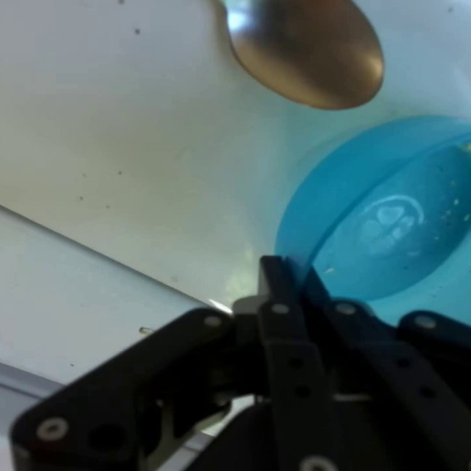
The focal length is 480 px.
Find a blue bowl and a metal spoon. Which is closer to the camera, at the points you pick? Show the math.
Blue bowl: pixel (446, 218), depth ≈ 20.2 cm
Metal spoon: pixel (304, 41), depth ≈ 14.4 cm
Comparison: 14.4 < 20.2
Answer: metal spoon
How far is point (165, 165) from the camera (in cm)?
18.7
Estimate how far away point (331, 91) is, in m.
0.149
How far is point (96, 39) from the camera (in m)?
0.159
